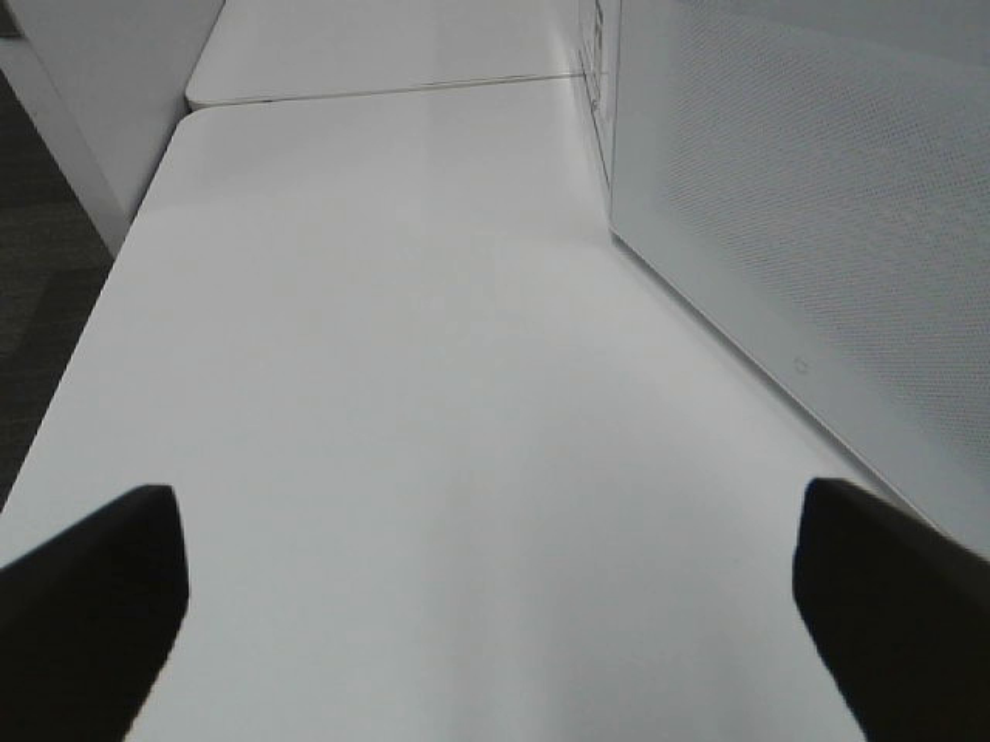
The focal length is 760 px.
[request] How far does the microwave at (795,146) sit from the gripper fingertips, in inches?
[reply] The fingertips are 11.2 in from the microwave at (795,146).
